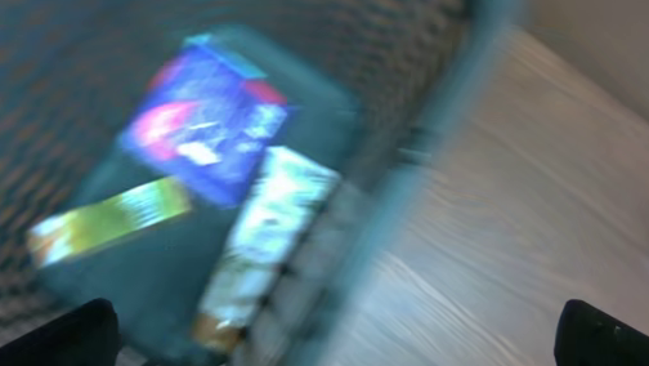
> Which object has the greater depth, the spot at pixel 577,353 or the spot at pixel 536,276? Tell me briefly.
The spot at pixel 536,276 is more distant.
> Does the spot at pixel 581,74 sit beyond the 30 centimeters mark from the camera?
yep
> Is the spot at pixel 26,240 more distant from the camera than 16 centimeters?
yep
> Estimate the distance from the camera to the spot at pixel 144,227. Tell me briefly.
Roughly 40.1 centimeters from the viewpoint.
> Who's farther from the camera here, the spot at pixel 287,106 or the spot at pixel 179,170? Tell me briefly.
Farther: the spot at pixel 287,106
